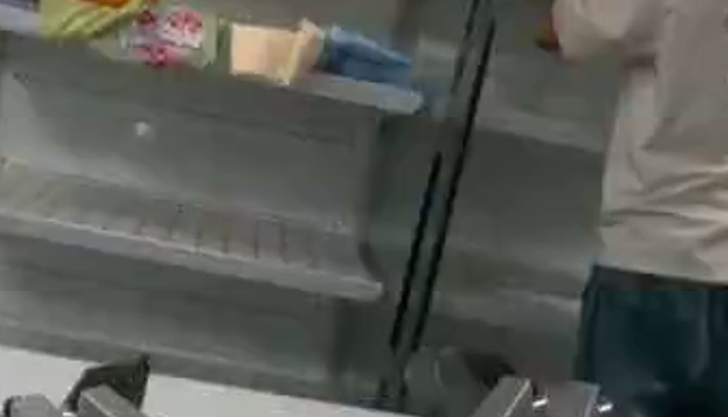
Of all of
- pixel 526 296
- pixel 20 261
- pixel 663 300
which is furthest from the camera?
pixel 20 261

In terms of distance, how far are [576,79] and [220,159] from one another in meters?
0.78

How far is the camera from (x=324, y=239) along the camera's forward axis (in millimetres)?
1625

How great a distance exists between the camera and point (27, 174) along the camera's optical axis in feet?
5.07

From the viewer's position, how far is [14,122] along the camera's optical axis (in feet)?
5.16

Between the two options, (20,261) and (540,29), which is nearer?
(540,29)

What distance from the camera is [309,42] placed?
4.161 ft

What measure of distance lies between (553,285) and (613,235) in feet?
0.63

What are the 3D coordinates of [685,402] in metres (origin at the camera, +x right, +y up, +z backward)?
(0.531, -0.324, -1.259)

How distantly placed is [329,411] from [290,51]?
2.589 ft

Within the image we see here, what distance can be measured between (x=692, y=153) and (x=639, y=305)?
0.836 ft

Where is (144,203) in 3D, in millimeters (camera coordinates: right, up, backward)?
(-485, 12, -1544)

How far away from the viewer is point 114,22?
1.20 metres

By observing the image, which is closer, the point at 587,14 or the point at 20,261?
the point at 587,14

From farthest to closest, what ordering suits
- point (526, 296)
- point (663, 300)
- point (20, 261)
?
point (20, 261)
point (526, 296)
point (663, 300)

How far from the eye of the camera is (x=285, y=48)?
50.58 inches

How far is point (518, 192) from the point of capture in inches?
53.12

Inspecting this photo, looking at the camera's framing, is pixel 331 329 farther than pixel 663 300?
Yes

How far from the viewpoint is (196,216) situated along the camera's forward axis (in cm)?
155.3

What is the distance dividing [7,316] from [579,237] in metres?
1.27

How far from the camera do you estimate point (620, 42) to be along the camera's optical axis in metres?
1.22

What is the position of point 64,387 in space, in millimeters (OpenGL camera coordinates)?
(-252, -150, -576)

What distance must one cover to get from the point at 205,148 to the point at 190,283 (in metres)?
0.32
